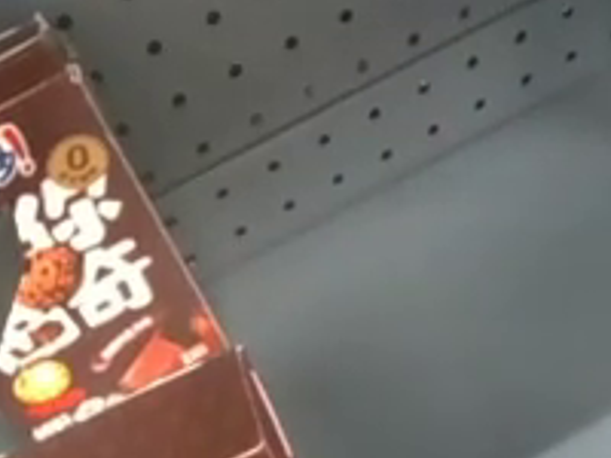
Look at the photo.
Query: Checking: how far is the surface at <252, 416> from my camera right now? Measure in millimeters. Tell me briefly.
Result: Looking through the camera, the surface at <252, 416> is about 206 mm away.
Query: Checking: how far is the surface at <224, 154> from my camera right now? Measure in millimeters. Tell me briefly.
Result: Looking through the camera, the surface at <224, 154> is about 429 mm away.
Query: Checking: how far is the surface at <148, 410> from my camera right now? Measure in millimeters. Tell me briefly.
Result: Looking through the camera, the surface at <148, 410> is about 209 mm away.
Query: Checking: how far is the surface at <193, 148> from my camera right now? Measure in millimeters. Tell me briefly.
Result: Looking through the camera, the surface at <193, 148> is about 422 mm away.
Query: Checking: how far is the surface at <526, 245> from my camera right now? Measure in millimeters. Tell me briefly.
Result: Looking through the camera, the surface at <526, 245> is about 426 mm away.
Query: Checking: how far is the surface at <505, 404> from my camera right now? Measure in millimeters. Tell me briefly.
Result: Looking through the camera, the surface at <505, 404> is about 373 mm away.
